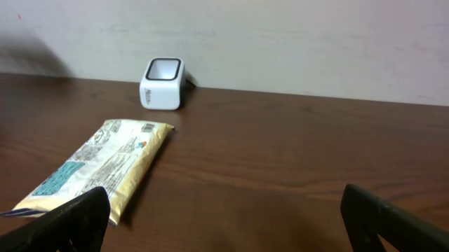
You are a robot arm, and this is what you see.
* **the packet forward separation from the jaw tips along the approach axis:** 18.3 centimeters.
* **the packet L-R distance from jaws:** 15.5 centimeters to the left.
